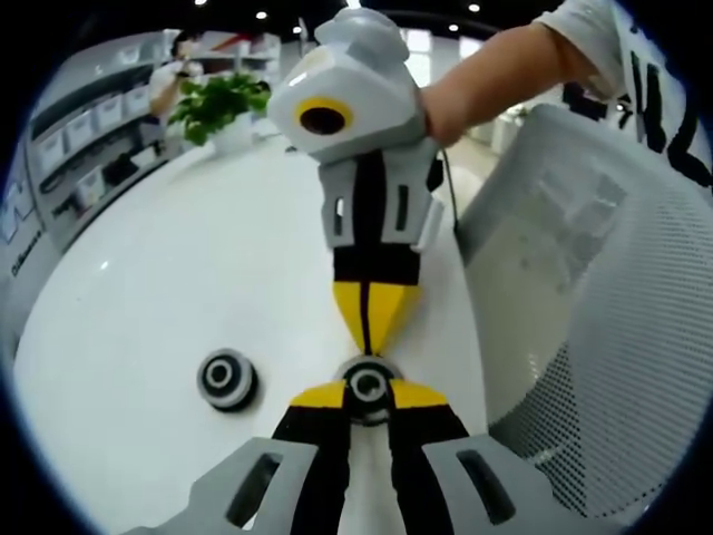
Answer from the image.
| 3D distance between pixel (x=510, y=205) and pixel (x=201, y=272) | 33 cm |
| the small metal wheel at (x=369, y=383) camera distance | 12 cm |
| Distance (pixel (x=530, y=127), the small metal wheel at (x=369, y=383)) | 27 cm |
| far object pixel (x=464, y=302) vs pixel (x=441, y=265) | pixel (x=441, y=265) |
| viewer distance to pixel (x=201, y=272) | 22 cm |
